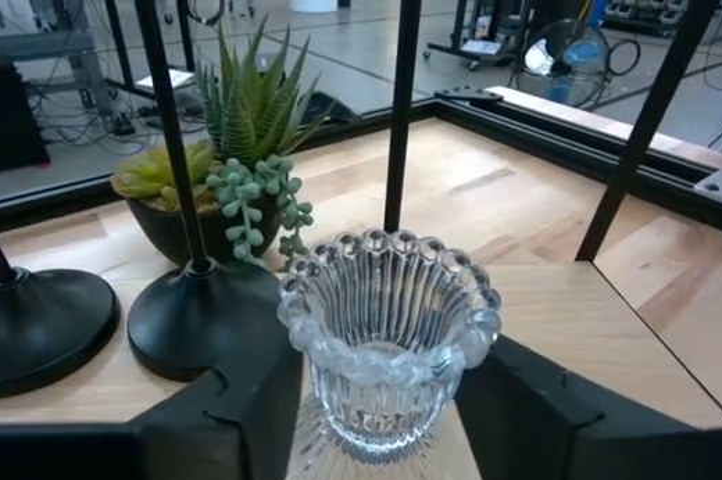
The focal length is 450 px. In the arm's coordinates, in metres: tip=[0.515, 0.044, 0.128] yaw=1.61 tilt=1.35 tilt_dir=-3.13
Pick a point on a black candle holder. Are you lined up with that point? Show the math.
Black candle holder: pixel (29, 330)
Spot straight below the gripper: (376, 332)
Error right in the picture ≈ -0.123 m
Error up in the picture ≈ 0.048 m
Picture right, in the arm's axes = (cos(yaw), sin(yaw)) = (cos(1.61), sin(1.61)) = (-0.039, 0.999)
Picture up, in the arm's axes = (-sin(yaw), cos(yaw)) = (-0.999, -0.039)
Move = error right · picture right + error up · picture up = -0.123 · (-0.039, 0.999) + 0.048 · (-0.999, -0.039) = (-0.043, -0.125) m
Target = tip + move = (0.515, 0.044) + (-0.043, -0.125) = (0.472, -0.081) m
Distance to move = √((-0.043)² + (-0.125)²) = 0.132 m
Lined up (within 0.02 m)? 0.132 ≥ 0.02, so no
